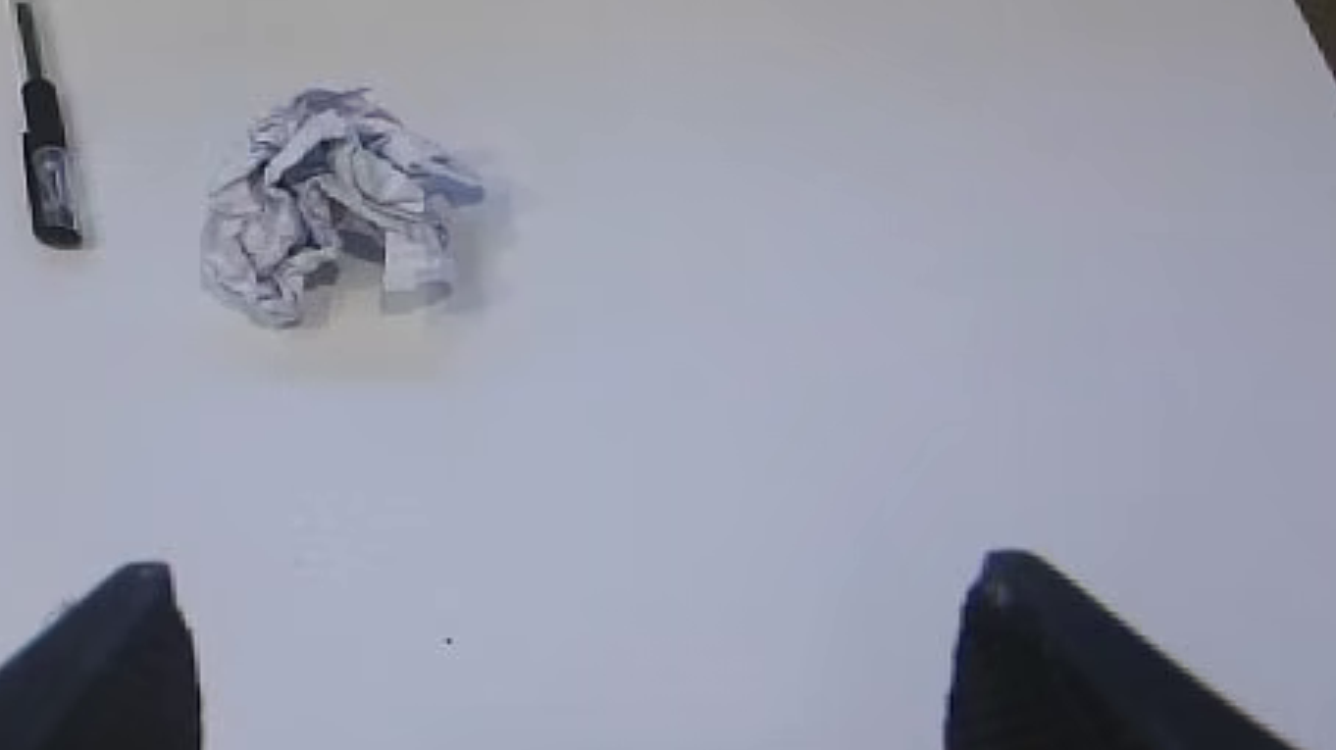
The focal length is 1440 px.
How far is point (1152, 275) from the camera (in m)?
0.431
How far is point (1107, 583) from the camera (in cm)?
36.8
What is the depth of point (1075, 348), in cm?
41.3
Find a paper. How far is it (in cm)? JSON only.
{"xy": [331, 177], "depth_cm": 39.4}
